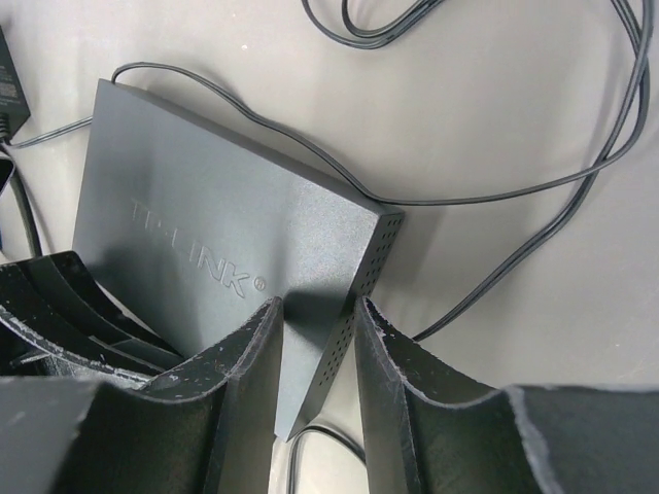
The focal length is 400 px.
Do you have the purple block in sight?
No
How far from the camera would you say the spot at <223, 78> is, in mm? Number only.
185
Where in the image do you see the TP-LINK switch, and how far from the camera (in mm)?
<207, 226>, 173 millimeters
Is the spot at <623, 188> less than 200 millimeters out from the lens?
Yes
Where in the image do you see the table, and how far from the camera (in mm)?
<515, 93>, 127 millimeters
